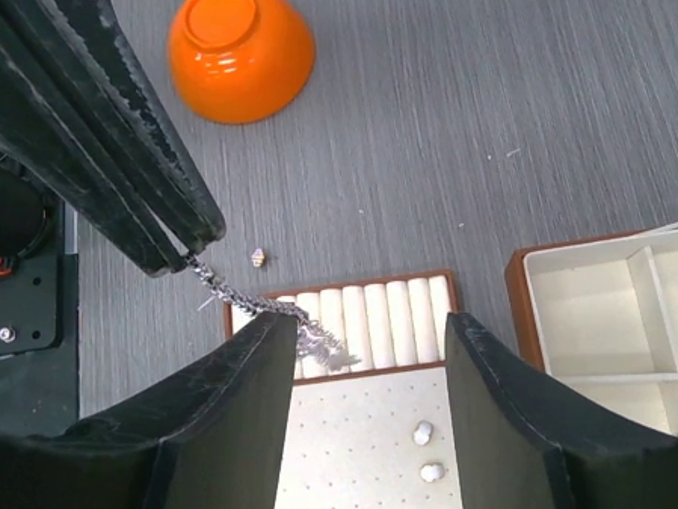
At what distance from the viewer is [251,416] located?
0.102 meters

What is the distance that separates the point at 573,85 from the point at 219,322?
0.313m

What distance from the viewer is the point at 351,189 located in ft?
1.436

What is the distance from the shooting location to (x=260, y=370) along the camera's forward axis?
109mm

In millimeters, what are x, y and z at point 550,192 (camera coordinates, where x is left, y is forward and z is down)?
(-151, 413, -44)

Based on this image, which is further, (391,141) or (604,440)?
(391,141)

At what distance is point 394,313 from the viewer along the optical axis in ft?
1.272

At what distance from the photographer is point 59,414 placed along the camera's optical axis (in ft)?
1.400

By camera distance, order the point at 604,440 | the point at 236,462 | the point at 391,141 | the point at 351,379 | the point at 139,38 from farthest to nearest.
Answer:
the point at 139,38 > the point at 391,141 > the point at 351,379 > the point at 236,462 > the point at 604,440

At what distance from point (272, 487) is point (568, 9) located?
1.463 feet

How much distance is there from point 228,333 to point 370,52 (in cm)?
24.2

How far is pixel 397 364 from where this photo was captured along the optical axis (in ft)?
1.246

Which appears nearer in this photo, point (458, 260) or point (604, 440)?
point (604, 440)

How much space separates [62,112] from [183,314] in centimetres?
37.0

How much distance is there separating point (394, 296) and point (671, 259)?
0.188 metres

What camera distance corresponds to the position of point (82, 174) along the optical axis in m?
0.080

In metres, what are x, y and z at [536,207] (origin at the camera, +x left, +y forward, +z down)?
(-0.141, 0.411, -0.033)

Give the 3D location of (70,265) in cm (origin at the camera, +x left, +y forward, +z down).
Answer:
(20.1, 45.7, 0.8)

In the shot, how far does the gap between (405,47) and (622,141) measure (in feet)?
0.589

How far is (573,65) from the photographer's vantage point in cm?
43.5

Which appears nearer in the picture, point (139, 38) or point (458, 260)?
point (458, 260)

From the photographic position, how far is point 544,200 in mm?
412

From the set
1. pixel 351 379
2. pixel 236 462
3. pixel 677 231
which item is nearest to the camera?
pixel 236 462
